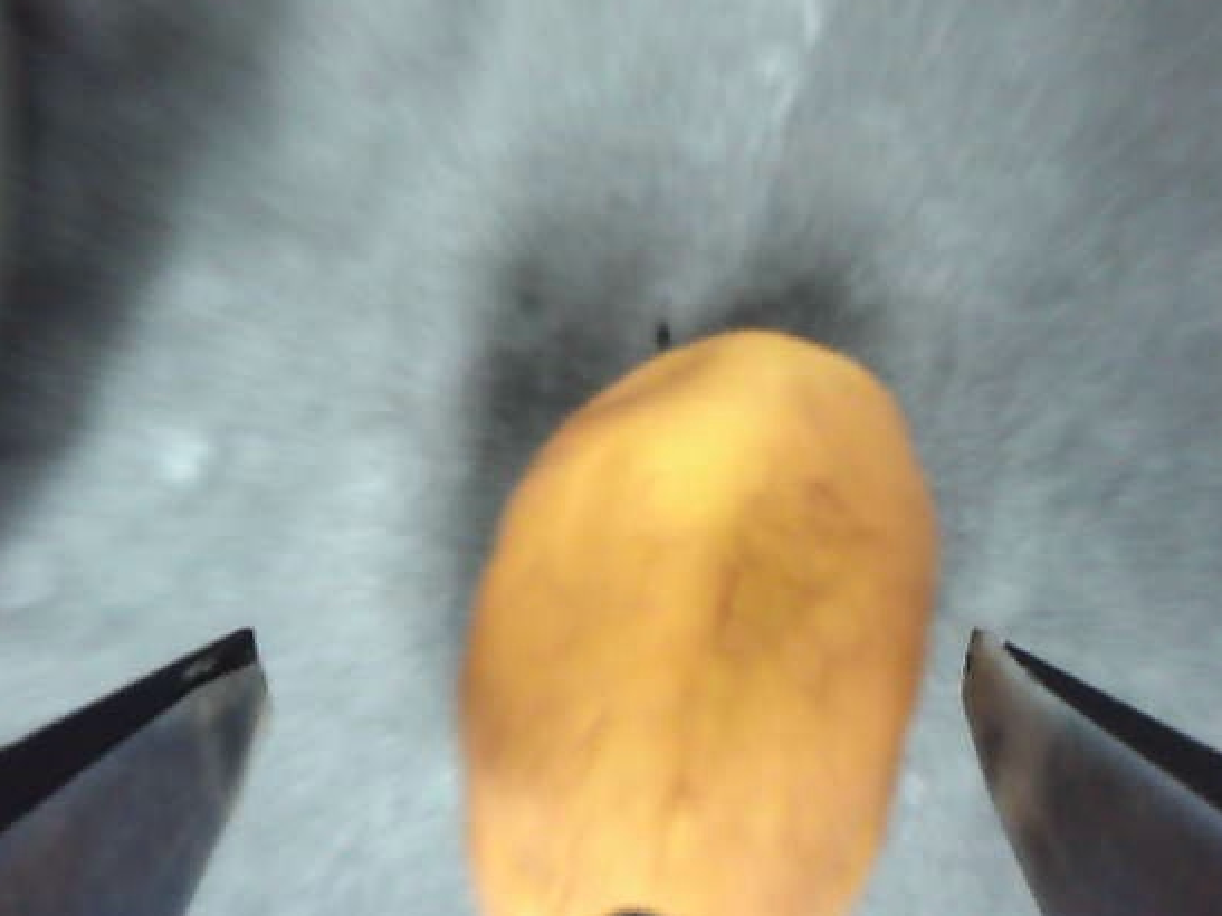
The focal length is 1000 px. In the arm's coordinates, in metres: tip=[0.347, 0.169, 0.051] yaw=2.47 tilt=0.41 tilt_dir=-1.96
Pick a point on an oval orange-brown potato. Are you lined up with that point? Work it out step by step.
Oval orange-brown potato: pixel (707, 586)
Going straight down, the gripper lands at: (617, 655)
Error right in the picture ≈ 0.012 m
Error up in the picture ≈ 0.012 m
Picture right, in the arm's axes = (cos(yaw), sin(yaw)) = (cos(2.47), sin(2.47)) = (-0.783, 0.622)
Picture up, in the arm's axes = (-sin(yaw), cos(yaw)) = (-0.622, -0.783)
Move = error right × picture right + error up × picture up = 0.012 × (-0.783, 0.622) + 0.012 × (-0.622, -0.783) = (-0.017, -0.002) m
Target = tip + move = (0.347, 0.169) + (-0.017, -0.002) = (0.330, 0.167) m
Distance to move = √((-0.017)² + (-0.002)²) = 0.017 m
Lined up (within 0.02 m)? 0.017 < 0.02, so yes
